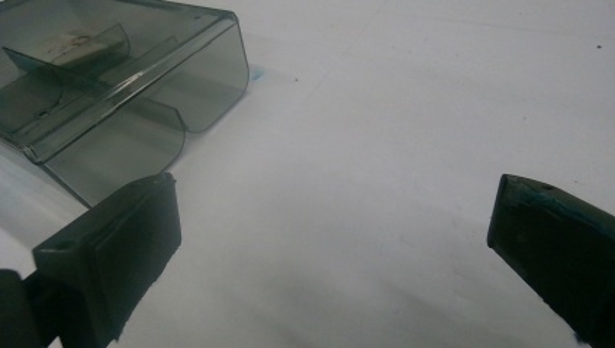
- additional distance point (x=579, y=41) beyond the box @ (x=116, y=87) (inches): 3.1
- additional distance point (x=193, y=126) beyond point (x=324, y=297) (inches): 2.4
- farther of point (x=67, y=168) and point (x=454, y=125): point (x=454, y=125)
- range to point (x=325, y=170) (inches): 6.3
